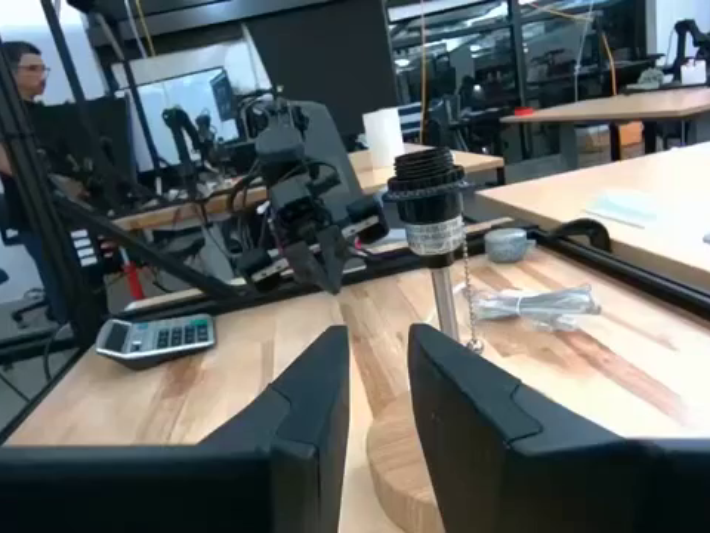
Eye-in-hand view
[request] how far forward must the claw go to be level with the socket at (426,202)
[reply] I'd say 170 millimeters.
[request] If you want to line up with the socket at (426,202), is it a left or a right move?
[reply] Going by the photo, right.
